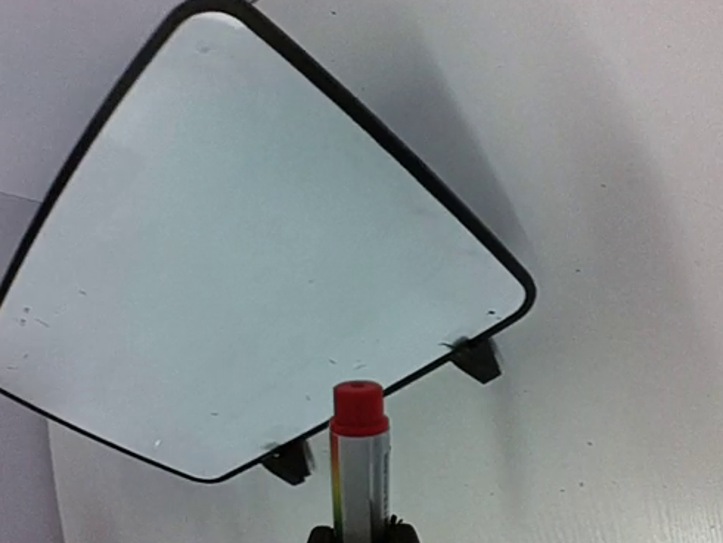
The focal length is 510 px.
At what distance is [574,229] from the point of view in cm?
26.7

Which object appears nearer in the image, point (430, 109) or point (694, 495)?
point (694, 495)

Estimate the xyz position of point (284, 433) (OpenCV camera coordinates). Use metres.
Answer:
(-0.051, 0.105, 0.318)

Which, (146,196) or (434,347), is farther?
(434,347)

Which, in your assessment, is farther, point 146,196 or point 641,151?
point 641,151

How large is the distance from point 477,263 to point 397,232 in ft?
0.14

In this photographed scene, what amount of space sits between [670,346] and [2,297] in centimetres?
35.0

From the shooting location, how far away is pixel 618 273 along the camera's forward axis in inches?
9.78

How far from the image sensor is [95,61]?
1.808ft

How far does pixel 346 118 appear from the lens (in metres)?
0.18

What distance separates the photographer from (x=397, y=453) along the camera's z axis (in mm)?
308

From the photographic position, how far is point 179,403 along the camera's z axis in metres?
0.29

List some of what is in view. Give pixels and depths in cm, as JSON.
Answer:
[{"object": "marker", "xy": [359, 480], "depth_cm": 8.3}]

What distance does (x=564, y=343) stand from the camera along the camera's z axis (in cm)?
26.0

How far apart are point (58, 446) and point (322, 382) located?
0.57 meters

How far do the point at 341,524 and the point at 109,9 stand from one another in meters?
0.61

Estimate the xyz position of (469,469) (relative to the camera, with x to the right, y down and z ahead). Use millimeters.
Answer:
(64, 116, 278)

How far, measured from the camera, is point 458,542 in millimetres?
273
